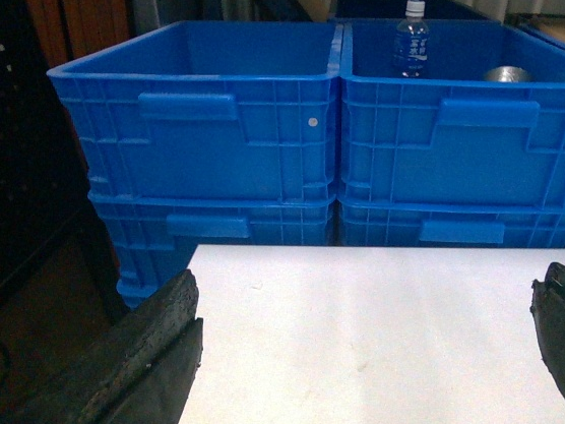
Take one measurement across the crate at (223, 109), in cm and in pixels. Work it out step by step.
Actual size ≈ 30.1 cm
Endpoints: (64, 104), (337, 113)
Apparent size = √((337 - 64)² + (113 - 104)²) = 273 px
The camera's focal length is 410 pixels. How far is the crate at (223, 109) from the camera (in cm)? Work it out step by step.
Distance from the camera = focal length · actual size / apparent size = 410 · 30.1 / 273 = 45.2 cm
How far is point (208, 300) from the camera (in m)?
0.437
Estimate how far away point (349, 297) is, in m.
0.444
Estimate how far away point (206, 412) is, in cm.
32.9
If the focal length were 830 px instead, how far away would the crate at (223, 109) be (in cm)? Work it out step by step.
Distance from the camera = focal length · actual size / apparent size = 830 · 30.1 / 273 = 91.5 cm
